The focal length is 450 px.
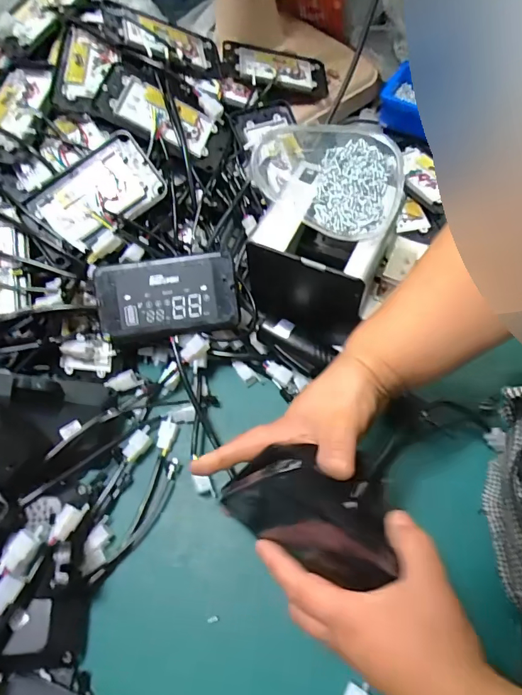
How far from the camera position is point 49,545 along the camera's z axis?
0.408m

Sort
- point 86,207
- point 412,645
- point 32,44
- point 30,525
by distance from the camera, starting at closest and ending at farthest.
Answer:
point 412,645, point 30,525, point 86,207, point 32,44

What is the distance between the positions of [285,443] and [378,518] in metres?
0.082

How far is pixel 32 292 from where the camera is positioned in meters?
0.504

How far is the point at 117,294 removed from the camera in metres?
0.493

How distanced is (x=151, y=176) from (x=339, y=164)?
214 millimetres

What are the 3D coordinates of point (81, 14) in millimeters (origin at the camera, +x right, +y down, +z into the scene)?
(-238, -441, 590)

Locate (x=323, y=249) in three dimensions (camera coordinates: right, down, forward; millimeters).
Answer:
(67, -104, 475)

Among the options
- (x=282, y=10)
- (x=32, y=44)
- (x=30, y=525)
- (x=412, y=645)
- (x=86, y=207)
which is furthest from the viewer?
(x=282, y=10)

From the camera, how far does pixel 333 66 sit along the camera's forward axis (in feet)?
2.319

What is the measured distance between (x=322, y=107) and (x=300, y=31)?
21.8cm

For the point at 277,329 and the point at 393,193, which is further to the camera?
the point at 277,329

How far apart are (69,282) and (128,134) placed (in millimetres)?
183

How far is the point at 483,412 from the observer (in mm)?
445

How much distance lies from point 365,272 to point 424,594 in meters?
0.282

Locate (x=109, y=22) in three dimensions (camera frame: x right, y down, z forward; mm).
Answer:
(-194, -417, 571)

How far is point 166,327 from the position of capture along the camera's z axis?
49.0 cm

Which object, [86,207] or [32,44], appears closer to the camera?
[86,207]

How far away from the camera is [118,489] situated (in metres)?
0.472

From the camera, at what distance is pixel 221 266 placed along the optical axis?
1.597 ft

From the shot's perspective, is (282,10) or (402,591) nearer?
(402,591)

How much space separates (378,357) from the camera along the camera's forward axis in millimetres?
340

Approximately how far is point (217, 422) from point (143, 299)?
161mm
